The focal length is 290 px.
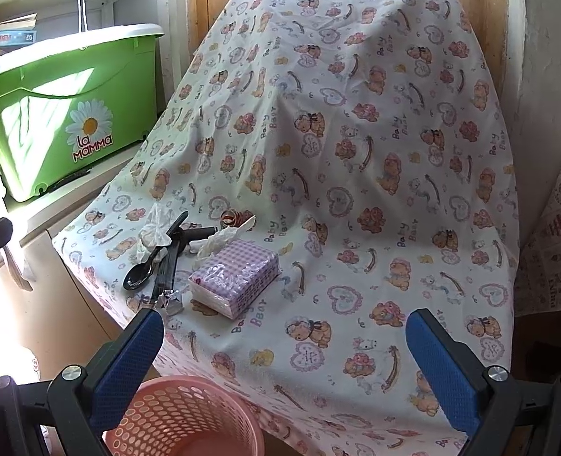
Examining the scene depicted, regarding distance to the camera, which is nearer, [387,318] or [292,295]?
[387,318]

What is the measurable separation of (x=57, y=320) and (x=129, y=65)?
1.790 feet

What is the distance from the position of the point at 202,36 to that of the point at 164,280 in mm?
672

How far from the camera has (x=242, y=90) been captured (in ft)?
1.263

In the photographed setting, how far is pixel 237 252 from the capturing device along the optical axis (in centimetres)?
27.5

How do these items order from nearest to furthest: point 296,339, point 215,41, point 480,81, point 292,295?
point 296,339 → point 292,295 → point 480,81 → point 215,41

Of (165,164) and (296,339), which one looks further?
(165,164)

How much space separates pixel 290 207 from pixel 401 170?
138 millimetres

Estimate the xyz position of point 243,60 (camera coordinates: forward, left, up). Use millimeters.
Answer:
(408, 60, 264)

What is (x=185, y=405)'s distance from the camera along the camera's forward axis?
1.392 feet

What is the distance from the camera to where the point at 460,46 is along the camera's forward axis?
1.025 feet

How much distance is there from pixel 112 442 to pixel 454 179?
613 mm

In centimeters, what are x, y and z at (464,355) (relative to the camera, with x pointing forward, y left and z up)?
(7.2, -5.7, -4.0)

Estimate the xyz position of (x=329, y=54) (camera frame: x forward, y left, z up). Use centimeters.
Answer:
(35.2, -6.7, 24.1)

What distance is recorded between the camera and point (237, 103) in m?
0.382

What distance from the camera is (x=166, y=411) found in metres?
0.412

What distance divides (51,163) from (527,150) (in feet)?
2.744

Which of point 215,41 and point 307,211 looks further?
point 215,41

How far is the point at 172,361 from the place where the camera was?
15.39 inches

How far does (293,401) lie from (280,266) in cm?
13.6

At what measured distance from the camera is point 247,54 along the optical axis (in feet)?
1.330

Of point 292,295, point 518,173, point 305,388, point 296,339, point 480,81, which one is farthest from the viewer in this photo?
point 518,173

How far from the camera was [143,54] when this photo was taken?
1.671 feet
